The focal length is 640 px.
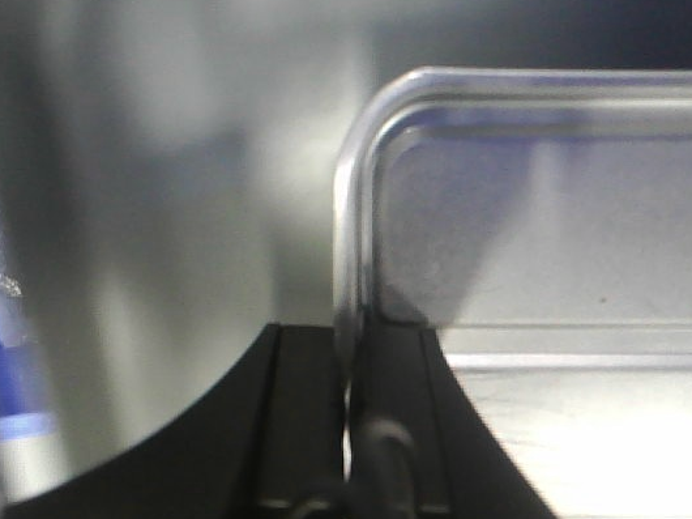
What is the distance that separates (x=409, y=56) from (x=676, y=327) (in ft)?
0.255

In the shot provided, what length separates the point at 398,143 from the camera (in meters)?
0.113

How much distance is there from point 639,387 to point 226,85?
0.108 m

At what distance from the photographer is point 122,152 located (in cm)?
14.8

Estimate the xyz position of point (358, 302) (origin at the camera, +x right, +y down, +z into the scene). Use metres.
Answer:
(0.002, 0.008, 0.115)

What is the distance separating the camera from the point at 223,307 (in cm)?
16.3

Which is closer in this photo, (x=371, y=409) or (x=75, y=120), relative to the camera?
(x=371, y=409)

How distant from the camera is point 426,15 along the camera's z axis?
0.138 m

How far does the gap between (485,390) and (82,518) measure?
8.8cm

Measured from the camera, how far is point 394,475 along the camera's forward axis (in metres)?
0.077

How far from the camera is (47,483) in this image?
0.158 m

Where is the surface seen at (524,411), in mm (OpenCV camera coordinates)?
(36, 31, 135)

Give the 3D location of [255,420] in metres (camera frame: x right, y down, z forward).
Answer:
(-0.012, 0.021, 0.085)

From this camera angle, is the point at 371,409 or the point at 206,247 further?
the point at 206,247

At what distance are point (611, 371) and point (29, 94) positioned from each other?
0.134 metres

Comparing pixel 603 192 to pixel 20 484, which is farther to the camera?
pixel 20 484

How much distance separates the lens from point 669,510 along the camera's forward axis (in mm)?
141

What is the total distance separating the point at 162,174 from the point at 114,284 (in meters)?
0.031

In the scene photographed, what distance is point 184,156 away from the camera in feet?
0.491

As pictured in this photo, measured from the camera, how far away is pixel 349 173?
0.111 meters

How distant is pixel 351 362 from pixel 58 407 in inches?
3.24
